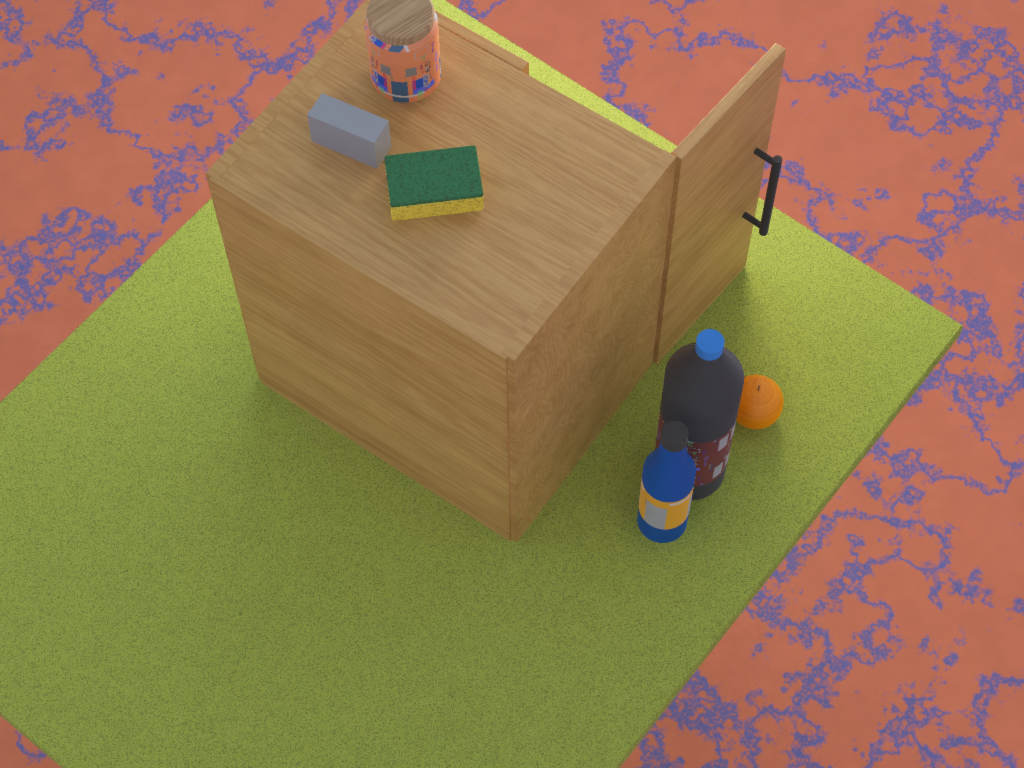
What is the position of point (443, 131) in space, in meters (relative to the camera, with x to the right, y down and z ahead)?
(-0.072, -0.266, 2.030)

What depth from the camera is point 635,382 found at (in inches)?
93.81

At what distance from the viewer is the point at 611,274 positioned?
2.035m

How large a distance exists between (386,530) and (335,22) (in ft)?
5.377

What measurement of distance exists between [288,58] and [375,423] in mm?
1551

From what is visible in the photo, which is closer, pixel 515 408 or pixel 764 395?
pixel 515 408

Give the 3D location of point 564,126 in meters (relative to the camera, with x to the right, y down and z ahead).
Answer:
(0.055, -0.272, 2.032)

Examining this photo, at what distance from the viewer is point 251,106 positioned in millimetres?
3588

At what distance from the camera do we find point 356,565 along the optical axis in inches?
89.77

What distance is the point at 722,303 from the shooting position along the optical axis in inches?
96.31

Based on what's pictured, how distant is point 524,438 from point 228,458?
1.475ft

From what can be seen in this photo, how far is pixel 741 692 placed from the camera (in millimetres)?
3041

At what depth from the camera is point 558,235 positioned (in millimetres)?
1967

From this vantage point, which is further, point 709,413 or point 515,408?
point 709,413

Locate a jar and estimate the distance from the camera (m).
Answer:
[403, 48], 1.965 m

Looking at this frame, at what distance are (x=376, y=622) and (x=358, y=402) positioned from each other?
257mm

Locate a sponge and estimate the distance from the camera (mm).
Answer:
[434,183], 1961 mm

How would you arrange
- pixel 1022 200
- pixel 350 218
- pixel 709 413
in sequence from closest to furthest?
pixel 350 218 → pixel 709 413 → pixel 1022 200

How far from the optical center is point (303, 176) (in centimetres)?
200.4
